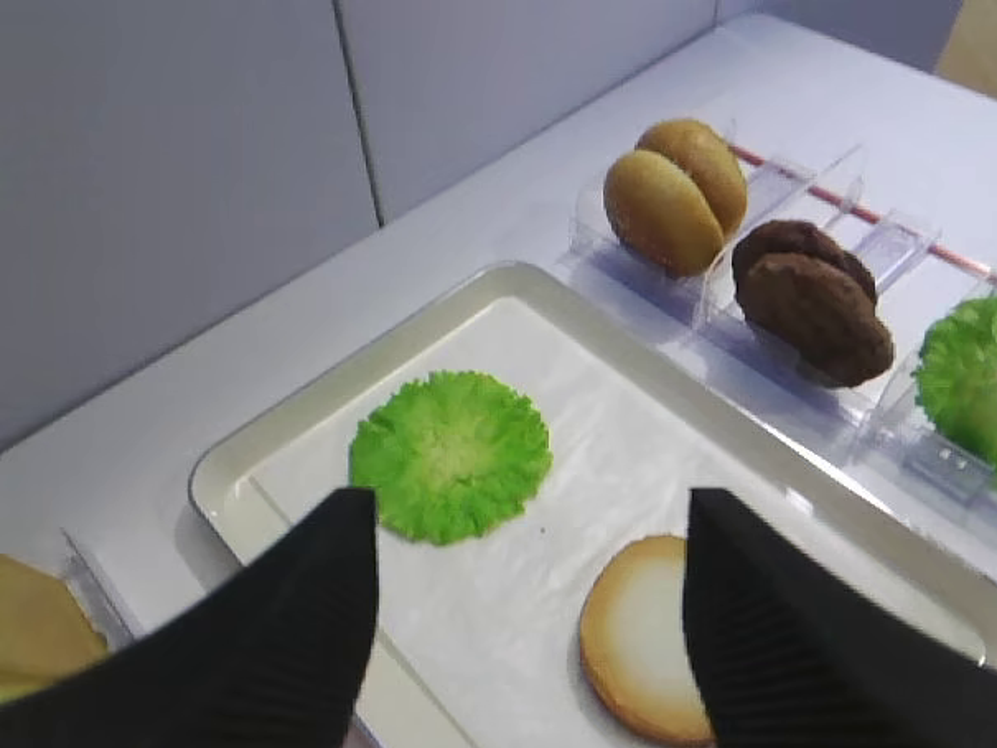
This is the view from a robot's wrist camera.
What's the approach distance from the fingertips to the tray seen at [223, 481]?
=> 30.1 cm more.
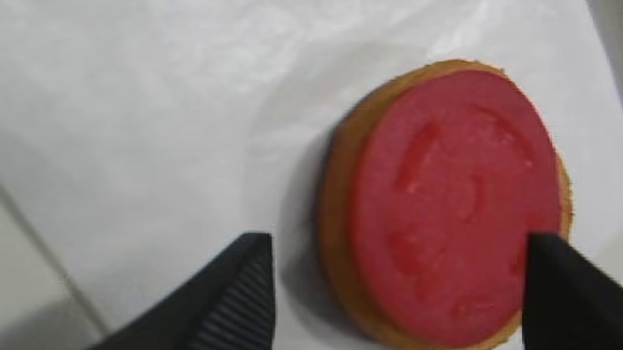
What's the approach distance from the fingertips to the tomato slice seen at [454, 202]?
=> 6.1 cm more.
